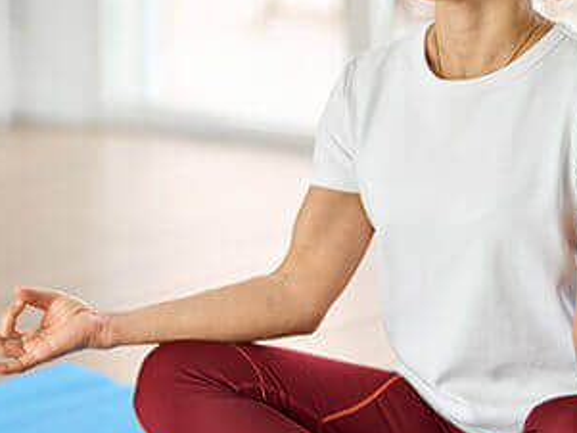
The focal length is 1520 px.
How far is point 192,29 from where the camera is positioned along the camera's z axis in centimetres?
496

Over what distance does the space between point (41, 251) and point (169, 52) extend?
1.90m

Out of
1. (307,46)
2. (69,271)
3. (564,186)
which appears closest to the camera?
(564,186)

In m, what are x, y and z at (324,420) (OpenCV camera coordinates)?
(0.04, 0.21, 1.58)

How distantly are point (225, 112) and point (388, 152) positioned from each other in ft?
11.3

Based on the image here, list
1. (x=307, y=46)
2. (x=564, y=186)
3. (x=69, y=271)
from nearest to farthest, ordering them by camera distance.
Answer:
1. (x=564, y=186)
2. (x=69, y=271)
3. (x=307, y=46)

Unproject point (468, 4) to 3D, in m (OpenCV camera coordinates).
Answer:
(0.17, -0.20, 1.45)

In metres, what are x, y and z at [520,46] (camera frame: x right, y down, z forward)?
(0.22, -0.16, 1.47)

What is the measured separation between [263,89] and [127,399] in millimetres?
2683

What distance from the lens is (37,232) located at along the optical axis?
11.4ft

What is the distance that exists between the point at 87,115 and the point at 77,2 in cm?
38

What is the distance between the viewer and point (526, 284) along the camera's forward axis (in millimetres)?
1434

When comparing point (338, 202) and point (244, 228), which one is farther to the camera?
point (244, 228)

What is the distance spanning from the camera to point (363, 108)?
1527mm

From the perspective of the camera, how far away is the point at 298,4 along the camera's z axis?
15.4 feet

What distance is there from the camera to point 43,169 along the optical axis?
14.1 ft

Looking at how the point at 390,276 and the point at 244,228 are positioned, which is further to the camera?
the point at 244,228

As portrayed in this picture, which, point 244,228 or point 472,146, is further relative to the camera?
point 244,228

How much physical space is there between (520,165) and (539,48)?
0.12m

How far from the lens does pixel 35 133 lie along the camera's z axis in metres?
4.98

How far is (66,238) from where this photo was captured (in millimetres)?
3398

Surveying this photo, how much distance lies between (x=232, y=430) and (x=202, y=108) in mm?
3543

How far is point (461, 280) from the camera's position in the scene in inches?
57.1
